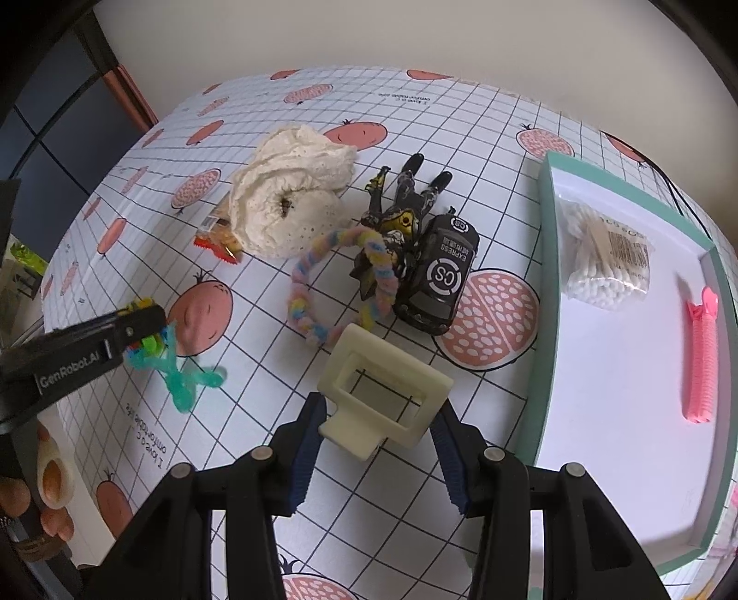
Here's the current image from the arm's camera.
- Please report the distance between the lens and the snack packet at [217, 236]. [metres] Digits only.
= 0.178
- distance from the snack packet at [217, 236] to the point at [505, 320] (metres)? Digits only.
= 0.199
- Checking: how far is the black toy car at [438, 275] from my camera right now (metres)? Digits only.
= 0.136
